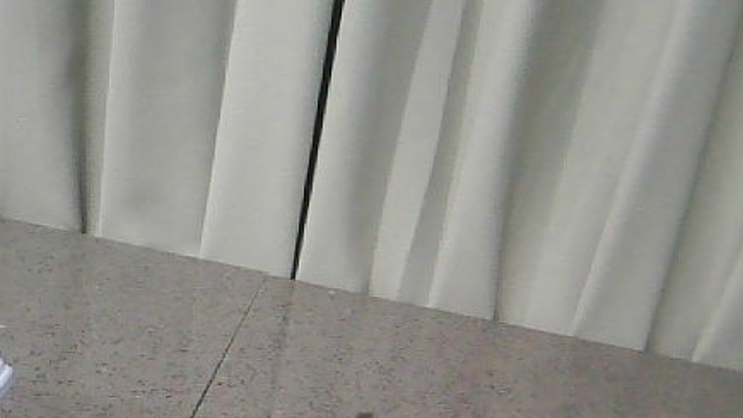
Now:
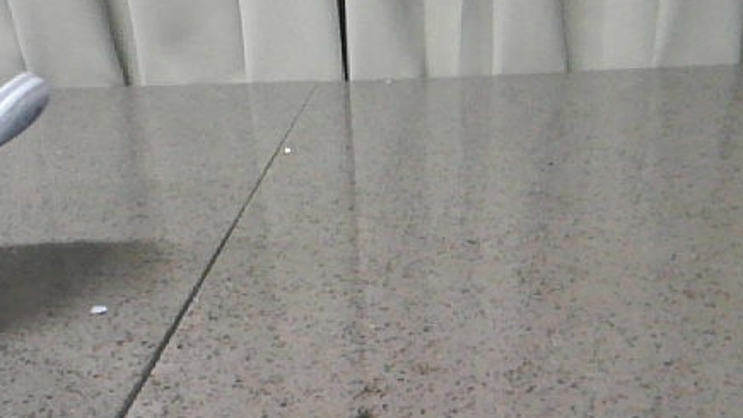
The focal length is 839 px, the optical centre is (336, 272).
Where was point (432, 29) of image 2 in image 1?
[381, 254]
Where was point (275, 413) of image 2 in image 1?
out of view
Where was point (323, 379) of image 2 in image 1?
out of view
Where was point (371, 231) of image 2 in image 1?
out of view
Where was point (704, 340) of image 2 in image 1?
out of view
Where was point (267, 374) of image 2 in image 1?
out of view
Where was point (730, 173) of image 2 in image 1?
out of view
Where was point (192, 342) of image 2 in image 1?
out of view
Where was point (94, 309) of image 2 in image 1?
out of view
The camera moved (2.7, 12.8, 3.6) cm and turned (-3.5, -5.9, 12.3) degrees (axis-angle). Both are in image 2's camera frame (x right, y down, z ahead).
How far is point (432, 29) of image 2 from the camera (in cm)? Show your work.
Match in image 1: (381, 254)
Lens distortion: small
With the camera's turn undone = (381, 254) rotated by (3.5, 5.9, -12.3) degrees = (458, 184)
Shift in y = 184 − 29 = 155 px
Pixels from centre = 184 − 272 = -88 px
Depth = (focal length × move down − pixels from centre × move ahead) ÷ shift = (839 × 12.8 − (-88) × 3.6) ÷ 155 = (10739.2 − (-316.8)) ÷ 155 = 11056 ÷ 155 = 71.3 cm
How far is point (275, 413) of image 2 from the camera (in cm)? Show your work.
Match in image 1: out of view, so can't triangulate
Depth ≈ 28.4 cm
